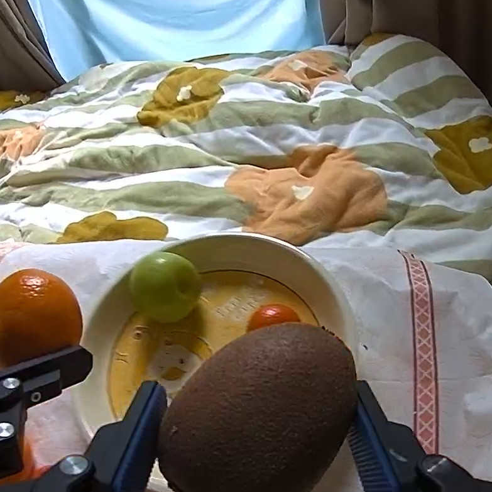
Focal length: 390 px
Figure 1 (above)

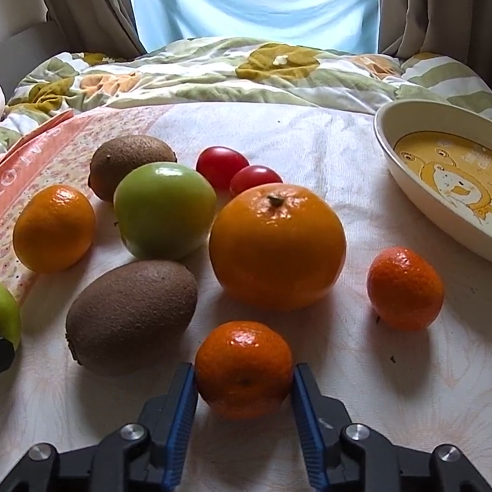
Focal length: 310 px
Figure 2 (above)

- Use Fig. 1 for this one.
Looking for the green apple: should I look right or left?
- left
